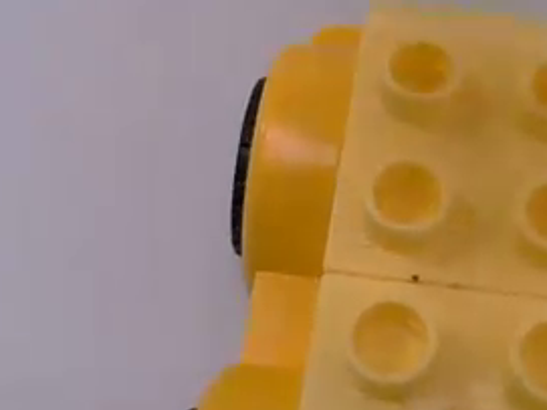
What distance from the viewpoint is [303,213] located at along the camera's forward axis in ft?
0.295

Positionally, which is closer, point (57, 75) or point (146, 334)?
point (146, 334)

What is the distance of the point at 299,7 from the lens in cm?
14.9

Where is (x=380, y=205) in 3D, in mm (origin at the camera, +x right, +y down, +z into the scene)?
(11, 0, 79)

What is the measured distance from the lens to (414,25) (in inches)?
3.41

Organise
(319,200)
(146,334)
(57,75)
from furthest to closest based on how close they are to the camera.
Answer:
(57,75) → (146,334) → (319,200)

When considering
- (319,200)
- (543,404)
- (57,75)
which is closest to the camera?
(543,404)

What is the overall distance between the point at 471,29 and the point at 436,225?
0.024 meters

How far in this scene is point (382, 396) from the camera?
70 millimetres

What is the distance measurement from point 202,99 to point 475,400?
0.280 feet

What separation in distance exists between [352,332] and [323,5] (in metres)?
0.090

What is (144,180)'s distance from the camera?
0.441 ft

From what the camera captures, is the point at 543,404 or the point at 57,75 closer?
the point at 543,404

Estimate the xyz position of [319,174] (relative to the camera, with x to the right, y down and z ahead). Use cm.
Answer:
(0.5, -0.3, 8.9)

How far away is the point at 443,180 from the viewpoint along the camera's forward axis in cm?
7.8

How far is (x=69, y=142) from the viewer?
0.139 m

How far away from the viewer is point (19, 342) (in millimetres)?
124

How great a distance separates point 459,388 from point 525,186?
21 mm

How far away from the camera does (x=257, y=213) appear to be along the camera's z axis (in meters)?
0.093

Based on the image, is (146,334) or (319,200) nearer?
(319,200)

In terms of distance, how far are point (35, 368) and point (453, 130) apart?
7.4 cm

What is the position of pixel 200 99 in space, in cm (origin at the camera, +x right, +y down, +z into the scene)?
(-1.2, -1.8, 14.1)
